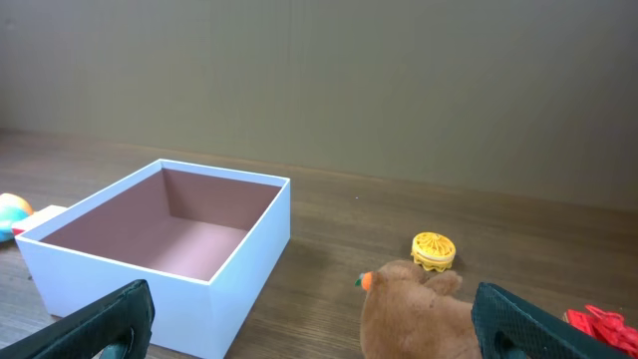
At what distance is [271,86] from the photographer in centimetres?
61.3

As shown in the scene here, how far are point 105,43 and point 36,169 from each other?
284 millimetres

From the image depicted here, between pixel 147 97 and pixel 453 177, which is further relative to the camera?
pixel 147 97

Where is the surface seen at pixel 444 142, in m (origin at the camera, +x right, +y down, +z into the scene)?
(0.229, -0.065, 0.577)

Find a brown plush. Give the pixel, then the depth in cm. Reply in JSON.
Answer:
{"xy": [424, 314], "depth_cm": 23.5}

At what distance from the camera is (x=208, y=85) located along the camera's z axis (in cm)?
64.3

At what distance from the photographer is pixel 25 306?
321 mm

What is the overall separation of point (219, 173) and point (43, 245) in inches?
7.73

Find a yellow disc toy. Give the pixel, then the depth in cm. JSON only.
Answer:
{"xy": [433, 250], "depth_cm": 39.1}

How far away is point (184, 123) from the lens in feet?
2.28

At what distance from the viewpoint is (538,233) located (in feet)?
1.55

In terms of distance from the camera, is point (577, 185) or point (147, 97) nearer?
point (577, 185)

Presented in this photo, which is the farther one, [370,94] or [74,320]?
[370,94]

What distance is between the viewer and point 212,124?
679 mm

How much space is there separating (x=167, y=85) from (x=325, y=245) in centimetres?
48.7

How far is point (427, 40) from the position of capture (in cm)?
51.6

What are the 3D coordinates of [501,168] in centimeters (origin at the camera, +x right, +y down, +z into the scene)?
(33.0, -1.8, 57.1)

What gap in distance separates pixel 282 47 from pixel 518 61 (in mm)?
386

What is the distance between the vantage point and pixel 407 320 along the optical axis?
23.6cm

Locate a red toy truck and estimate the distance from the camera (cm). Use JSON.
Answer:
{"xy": [598, 324], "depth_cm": 31.8}
